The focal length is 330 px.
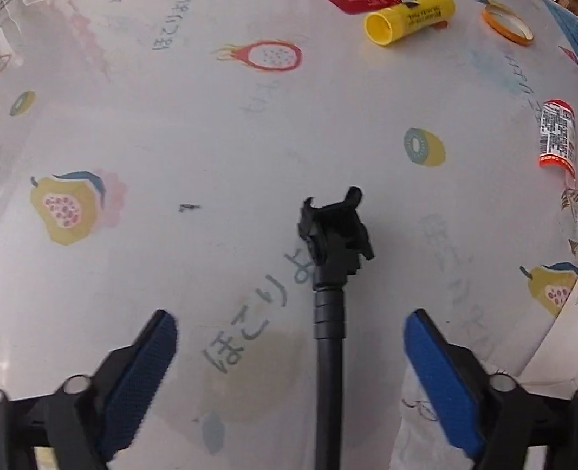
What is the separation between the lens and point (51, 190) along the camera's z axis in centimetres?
15.5

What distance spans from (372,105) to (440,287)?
0.355 ft

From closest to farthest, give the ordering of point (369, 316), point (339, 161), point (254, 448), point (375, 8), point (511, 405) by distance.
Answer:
point (511, 405)
point (254, 448)
point (369, 316)
point (339, 161)
point (375, 8)

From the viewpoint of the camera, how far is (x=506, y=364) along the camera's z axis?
0.129m

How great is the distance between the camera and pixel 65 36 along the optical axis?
0.693 feet

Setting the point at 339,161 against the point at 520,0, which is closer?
the point at 339,161

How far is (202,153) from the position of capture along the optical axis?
16.4cm

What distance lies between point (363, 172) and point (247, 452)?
0.140m

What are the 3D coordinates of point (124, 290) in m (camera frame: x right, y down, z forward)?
(-0.075, 0.025, 0.138)

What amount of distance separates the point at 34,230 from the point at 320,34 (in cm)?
22.2

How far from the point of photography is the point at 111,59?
195mm

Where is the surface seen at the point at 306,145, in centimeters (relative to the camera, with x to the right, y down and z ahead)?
(0.9, -4.6, 16.8)

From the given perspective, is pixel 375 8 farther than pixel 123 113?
Yes

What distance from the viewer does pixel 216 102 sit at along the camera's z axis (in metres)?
0.178

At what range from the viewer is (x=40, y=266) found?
0.139 meters

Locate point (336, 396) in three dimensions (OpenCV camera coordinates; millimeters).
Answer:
(17, 58, 110)

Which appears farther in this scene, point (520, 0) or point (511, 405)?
point (520, 0)

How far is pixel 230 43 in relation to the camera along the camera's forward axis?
0.650ft

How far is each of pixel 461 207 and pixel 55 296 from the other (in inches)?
8.34

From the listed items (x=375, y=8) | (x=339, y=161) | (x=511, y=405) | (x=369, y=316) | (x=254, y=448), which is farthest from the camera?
(x=375, y=8)

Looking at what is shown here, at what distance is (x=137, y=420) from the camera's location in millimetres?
73

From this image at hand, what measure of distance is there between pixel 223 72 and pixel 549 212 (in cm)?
22.1

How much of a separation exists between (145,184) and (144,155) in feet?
0.059
